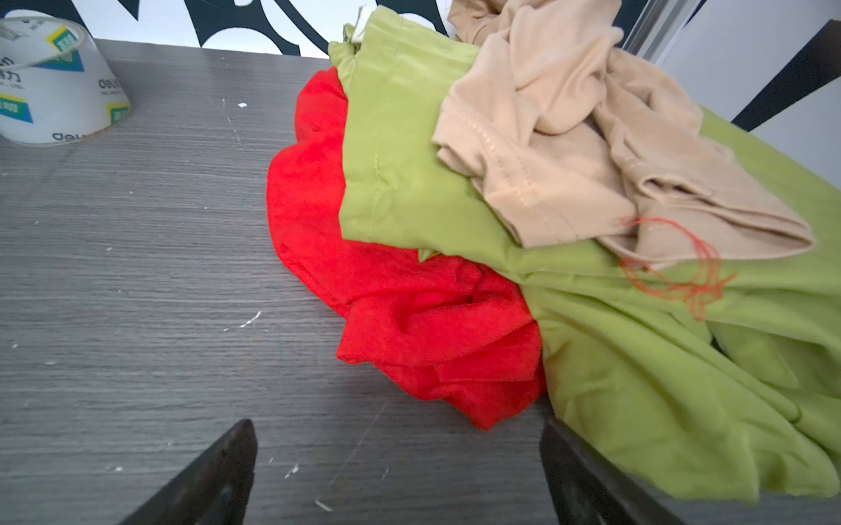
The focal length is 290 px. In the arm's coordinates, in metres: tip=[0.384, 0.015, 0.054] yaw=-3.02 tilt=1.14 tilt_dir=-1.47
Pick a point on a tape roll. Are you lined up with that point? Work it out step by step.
Tape roll: at (62, 95)
Spot straight below the gripper: (396, 452)
Offset right in the image ~ -0.239 m
Offset up in the image ~ 0.201 m
Image right, in the arm's axes = (cos(yaw), sin(yaw)) = (cos(-3.02), sin(-3.02)) = (-0.993, -0.121)
Image up, in the arm's axes = (-sin(yaw), cos(yaw)) = (0.121, -0.993)
Move = offset right * image right + offset up * image up = -0.239 * (-0.993, -0.121) + 0.201 * (0.121, -0.993) = (0.262, -0.171) m
Target = tip + move = (0.384, 0.015) + (0.262, -0.171) = (0.646, -0.156) m
Length of the move = sqrt(0.262**2 + (-0.171)**2) = 0.313 m
Lined up (within 0.02 m)? 0.313 >= 0.02, so no
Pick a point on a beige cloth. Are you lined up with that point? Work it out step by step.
Beige cloth: at (567, 128)
Spot straight below the gripper: (396, 452)
Offset right in the image ~ 0.085 m
Offset up in the image ~ 0.126 m
Image right, in the arm's axes = (cos(yaw), sin(yaw)) = (cos(-3.02), sin(-3.02)) = (-0.993, -0.121)
Image up, in the arm's axes = (-sin(yaw), cos(yaw)) = (0.121, -0.993)
Move = offset right * image right + offset up * image up = 0.085 * (-0.993, -0.121) + 0.126 * (0.121, -0.993) = (-0.069, -0.135) m
Target = tip + move = (0.384, 0.015) + (-0.069, -0.135) = (0.315, -0.120) m
Length of the move = sqrt((-0.069)**2 + (-0.135)**2) = 0.152 m
Lined up (within 0.02 m)? 0.152 >= 0.02, so no
